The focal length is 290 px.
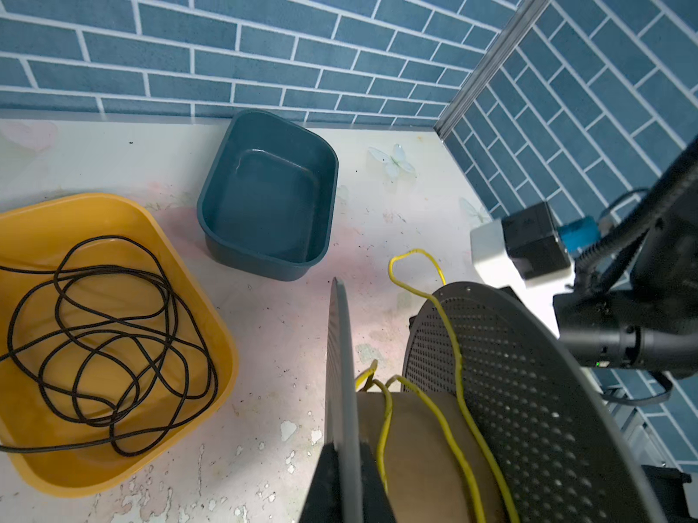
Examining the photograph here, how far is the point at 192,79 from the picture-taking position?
1.547ft

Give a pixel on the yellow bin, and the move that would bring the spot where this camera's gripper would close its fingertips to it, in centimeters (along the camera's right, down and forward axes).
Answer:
[218, 334], offset (-13.4, 1.4, 21.0)

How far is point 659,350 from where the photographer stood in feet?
0.657

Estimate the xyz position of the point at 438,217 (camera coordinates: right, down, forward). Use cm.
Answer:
(19.2, -8.5, 64.5)

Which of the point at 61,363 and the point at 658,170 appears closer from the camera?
the point at 61,363

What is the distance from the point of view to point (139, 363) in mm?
298

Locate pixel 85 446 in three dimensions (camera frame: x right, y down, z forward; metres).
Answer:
(-0.204, 0.133, 0.212)

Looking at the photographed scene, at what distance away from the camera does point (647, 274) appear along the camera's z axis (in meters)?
0.190

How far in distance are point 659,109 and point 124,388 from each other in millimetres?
880

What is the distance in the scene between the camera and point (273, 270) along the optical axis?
1.247 ft

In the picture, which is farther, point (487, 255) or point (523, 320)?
point (487, 255)

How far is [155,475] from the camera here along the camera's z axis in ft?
0.860

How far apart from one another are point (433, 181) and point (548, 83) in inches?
11.53

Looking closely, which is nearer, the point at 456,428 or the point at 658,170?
the point at 456,428

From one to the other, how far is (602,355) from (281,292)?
34.2cm

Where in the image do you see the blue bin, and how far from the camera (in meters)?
(331, 199), 0.437 meters

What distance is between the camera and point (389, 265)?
517 mm

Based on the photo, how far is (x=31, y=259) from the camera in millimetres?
294

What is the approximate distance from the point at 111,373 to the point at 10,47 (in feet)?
1.234
